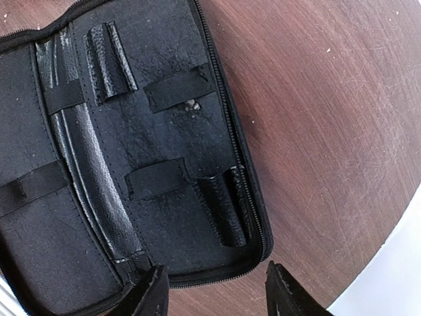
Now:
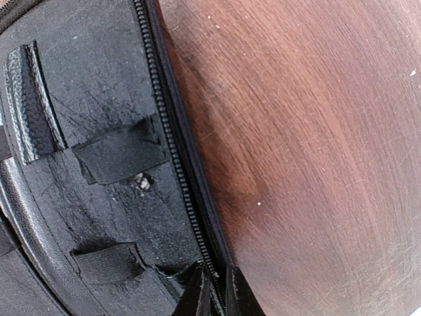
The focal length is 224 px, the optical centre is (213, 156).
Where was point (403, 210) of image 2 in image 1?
[343, 133]
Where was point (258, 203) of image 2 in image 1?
[252, 121]
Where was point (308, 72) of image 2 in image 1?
[269, 51]
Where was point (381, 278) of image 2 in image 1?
[346, 190]
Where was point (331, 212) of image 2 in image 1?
[295, 129]
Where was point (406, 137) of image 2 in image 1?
[331, 85]
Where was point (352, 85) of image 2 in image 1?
[292, 57]
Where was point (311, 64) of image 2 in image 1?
[269, 48]
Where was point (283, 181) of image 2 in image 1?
[264, 108]
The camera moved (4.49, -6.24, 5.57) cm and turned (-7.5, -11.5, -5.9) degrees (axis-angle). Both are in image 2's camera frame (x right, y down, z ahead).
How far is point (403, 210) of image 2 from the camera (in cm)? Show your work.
In image 1: (343, 133)
Lens distortion: too large to triangulate
Depth by eye ≈ 9.8 cm
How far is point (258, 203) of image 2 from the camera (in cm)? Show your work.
In image 1: (252, 121)
Lens distortion: small
Corrected for the turn = (252, 121) rotated by (7.5, 11.5, 5.9) degrees = (308, 94)
Disparity in y = 94 - 203 = -109 px
Pixels from centre = 94 - 156 = -62 px
Depth = (focal length · move down - pixels from centre · move ahead) / disparity = (224 · (-6.24) - (-62) · 5.57) / (-109) = (-1397.76 - (-345.34)) / (-109) = -1052.42 / (-109) = 9.7 cm
